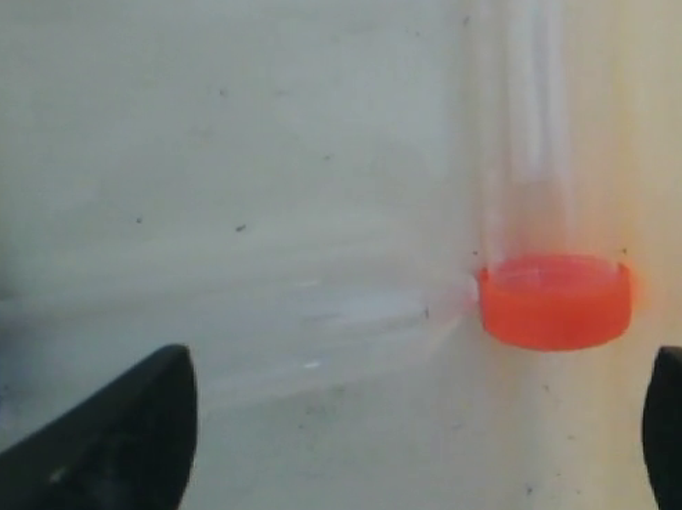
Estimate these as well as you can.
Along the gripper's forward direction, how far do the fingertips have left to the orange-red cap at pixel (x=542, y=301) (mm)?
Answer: roughly 36 mm
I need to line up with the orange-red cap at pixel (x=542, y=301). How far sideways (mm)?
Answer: right by 27 mm
